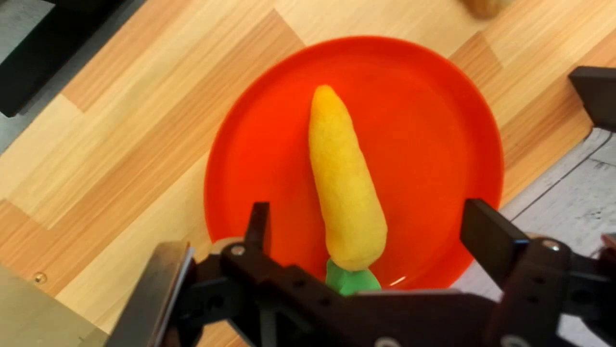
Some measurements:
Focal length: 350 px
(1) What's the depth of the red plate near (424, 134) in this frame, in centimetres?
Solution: About 22.7 centimetres.
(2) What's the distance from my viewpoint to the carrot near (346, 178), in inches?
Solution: I'd say 7.8 inches.
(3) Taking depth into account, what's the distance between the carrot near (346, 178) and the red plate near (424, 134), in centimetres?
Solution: Somewhere around 6.6 centimetres.
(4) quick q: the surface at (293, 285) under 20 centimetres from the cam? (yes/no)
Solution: yes
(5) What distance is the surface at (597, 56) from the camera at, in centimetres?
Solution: About 22.7 centimetres from the camera.
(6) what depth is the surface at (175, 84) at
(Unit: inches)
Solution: The surface at (175, 84) sits about 8.0 inches away.
